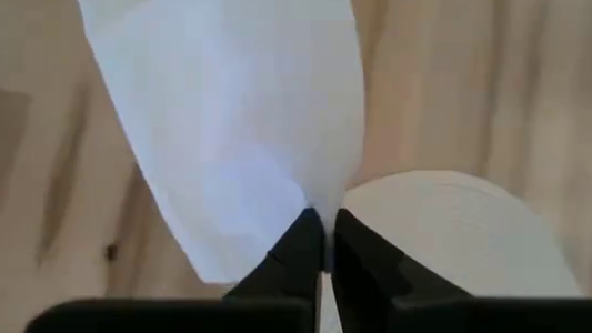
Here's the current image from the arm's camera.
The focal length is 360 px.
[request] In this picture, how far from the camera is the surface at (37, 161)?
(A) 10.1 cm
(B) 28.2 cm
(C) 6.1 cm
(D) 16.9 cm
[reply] (D)
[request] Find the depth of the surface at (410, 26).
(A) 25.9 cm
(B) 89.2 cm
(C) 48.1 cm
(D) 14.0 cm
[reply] (A)
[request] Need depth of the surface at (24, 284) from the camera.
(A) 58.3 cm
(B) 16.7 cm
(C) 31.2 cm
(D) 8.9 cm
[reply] (B)
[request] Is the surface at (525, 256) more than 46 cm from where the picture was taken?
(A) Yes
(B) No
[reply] (B)
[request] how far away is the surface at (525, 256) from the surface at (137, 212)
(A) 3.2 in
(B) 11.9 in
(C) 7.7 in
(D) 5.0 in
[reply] (B)
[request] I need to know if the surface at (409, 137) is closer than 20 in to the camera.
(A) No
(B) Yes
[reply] (B)
